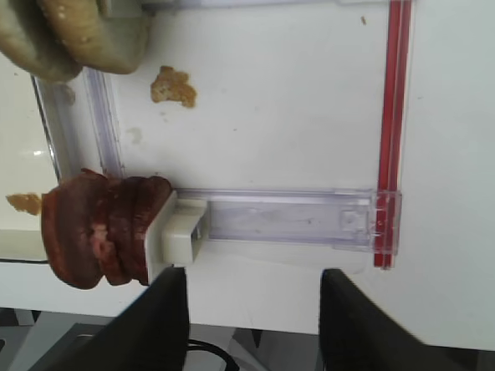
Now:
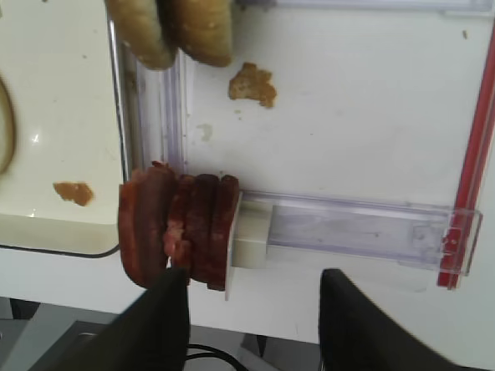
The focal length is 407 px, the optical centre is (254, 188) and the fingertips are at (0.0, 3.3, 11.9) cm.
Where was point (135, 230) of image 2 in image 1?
[58, 235]
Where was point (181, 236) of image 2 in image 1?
[106, 237]
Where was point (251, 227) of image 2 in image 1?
[178, 224]
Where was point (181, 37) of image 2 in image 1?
[68, 51]
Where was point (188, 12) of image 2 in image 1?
[61, 29]
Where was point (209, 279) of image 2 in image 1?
[139, 276]
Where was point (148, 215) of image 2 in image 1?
[75, 220]
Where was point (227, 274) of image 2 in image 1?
[148, 270]
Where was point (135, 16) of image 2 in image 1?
[5, 38]
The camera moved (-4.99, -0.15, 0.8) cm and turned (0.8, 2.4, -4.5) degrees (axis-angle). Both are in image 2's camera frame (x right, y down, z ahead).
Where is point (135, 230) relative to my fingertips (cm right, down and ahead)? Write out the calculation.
Match in image 1: (58, 235)
Lens distortion: small
With the camera's turn undone = (58, 235) rotated by (-0.8, -2.4, 4.5) degrees = (33, 225)
Parallax in x = 33 - 135 = -102 px
Pixels from centre = 33 - 254 = -221 px
Depth = (focal length * move right - pixels from centre * move ahead) / parallax = (407 * (-4.99) - (-221) * 0.8) / (-102) = (-2030.93 - (-176.8)) / (-102) = -1854.13 / (-102) = 18.2 cm
Right of the camera = (x - centre x) * depth / focal length = (135 - 254) * 18.2 / 407 = -5.3 cm
Down from the camera = (y - centre y) * depth / focal length = (230 - 188) * 18.2 / 407 = 1.9 cm
Offset = (right, down, depth) - fingertips = (-5.3, 1.9, 18.2) - (0.0, 3.3, 11.9) = (-5.3, -1.4, 6.3) cm
Between the fingers? no
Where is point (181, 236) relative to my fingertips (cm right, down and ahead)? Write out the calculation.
Match in image 1: (106, 237)
Lens distortion: small
With the camera's turn undone = (106, 237) rotated by (-0.8, -2.4, 4.5) degrees = (82, 231)
Parallax in x = 82 - 181 = -99 px
Pixels from centre = 82 - 254 = -172 px
Depth = (focal length * move right - pixels from centre * move ahead) / parallax = (407 * (-4.99) - (-172) * 0.8) / (-99) = (-2030.93 - (-137.6)) / (-99) = -1893.33 / (-99) = 19.1 cm
Right of the camera = (x - centre x) * depth / focal length = (181 - 254) * 19.1 / 407 = -3.4 cm
Down from the camera = (y - centre y) * depth / focal length = (236 - 188) * 19.1 / 407 = 2.3 cm
Offset = (right, down, depth) - fingertips = (-3.4, 2.3, 19.1) - (0.0, 3.3, 11.9) = (-3.4, -1.0, 7.2) cm
Between the fingers? no
